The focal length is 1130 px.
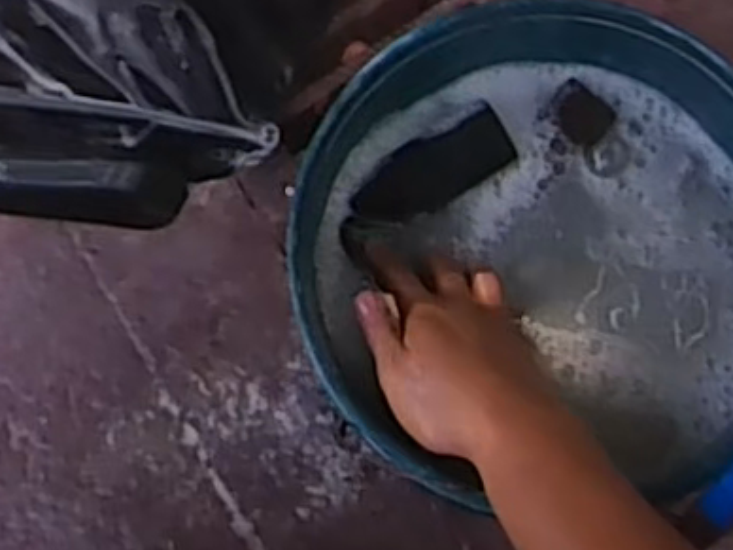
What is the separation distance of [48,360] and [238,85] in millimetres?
632

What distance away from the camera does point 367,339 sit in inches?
25.99

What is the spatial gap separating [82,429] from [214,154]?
0.567 metres

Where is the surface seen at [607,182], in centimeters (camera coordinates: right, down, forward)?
(15.7, -6.0, 72.9)

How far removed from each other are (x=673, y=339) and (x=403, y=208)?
7.42 inches

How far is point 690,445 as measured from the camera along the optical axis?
674 mm

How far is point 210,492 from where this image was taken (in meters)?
0.962

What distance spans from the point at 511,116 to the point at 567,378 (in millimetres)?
180

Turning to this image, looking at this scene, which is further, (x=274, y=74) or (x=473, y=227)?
(x=473, y=227)

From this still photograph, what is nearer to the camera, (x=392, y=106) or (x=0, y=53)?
(x=0, y=53)

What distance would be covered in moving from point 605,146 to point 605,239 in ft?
0.212

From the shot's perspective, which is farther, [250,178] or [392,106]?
[250,178]

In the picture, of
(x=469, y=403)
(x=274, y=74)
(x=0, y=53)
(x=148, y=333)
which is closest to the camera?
(x=0, y=53)

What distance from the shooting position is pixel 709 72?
665 millimetres

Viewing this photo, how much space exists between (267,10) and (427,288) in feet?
0.965

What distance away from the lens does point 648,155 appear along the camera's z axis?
0.731 m

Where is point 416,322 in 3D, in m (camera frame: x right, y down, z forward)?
(0.029, 0.027, 0.645)

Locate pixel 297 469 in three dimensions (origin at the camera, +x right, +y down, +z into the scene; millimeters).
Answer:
(-58, 164, 959)

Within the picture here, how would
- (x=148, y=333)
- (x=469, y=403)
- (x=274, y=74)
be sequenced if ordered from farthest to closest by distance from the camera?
1. (x=148, y=333)
2. (x=469, y=403)
3. (x=274, y=74)

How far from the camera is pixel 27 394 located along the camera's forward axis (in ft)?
3.298

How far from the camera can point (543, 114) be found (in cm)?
74.4

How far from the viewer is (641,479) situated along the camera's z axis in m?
0.677

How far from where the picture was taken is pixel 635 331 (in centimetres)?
69.2
